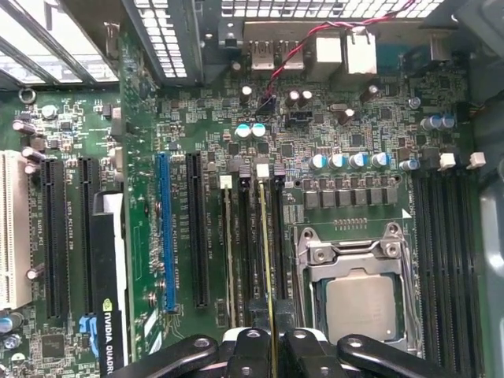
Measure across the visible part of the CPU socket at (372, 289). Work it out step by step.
True size ≈ 7.2 cm
Edges: (301, 294), (413, 287)
Size in pixels = √((413 - 301)² + (294 - 287)²) = 112 px
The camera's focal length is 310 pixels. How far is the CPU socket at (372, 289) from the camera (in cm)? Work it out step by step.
Distance from the camera = focal length · true size / size in pixels = 310 · 7.2 / 112 = 19.9 cm
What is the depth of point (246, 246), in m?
0.19
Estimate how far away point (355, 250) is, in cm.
19.3
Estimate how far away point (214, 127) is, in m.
0.19
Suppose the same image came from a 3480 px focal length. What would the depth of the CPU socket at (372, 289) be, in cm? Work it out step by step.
Distance from the camera = focal length · true size / size in pixels = 3480 · 7.2 / 112 = 223.7 cm
